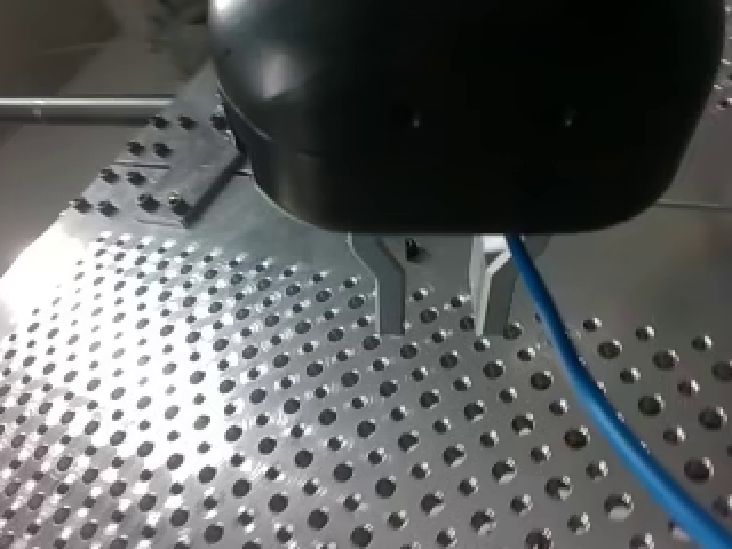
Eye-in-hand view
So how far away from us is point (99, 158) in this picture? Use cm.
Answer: about 220.1 cm
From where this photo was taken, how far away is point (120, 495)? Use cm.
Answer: about 30.4 cm
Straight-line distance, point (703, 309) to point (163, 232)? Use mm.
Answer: about 309 mm
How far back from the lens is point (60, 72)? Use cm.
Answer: about 268.8 cm
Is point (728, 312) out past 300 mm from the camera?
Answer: no
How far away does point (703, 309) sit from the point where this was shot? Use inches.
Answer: about 10.1 in
